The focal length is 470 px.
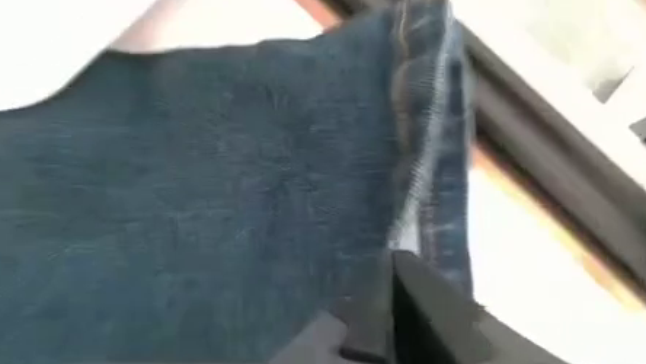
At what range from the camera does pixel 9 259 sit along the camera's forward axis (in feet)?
0.47

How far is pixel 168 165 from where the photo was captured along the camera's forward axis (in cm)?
15.2

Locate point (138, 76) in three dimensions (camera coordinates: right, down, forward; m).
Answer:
(-0.060, -0.035, 0.158)

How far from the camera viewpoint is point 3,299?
0.14 m

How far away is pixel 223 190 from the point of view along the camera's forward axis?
0.15m

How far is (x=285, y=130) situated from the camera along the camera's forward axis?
0.15m

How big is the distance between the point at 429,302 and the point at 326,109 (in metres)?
0.09

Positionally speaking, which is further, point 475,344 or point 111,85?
point 111,85

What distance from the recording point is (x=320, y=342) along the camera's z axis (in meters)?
0.06

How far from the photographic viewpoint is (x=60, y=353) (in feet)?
0.45

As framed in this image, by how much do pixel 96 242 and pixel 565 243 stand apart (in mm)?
152

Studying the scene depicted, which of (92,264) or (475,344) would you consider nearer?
(475,344)

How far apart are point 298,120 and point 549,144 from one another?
0.263 ft

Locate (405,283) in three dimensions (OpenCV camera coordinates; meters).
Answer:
(0.015, 0.018, 0.085)

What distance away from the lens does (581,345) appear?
14.9 centimetres

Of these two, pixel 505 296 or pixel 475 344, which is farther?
pixel 505 296

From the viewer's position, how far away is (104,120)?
0.508ft

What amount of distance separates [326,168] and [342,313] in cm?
7.9

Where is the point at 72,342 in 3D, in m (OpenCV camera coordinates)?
(-0.073, 0.047, 0.138)

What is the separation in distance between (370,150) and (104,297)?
91 millimetres

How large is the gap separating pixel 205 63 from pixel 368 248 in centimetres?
8.0
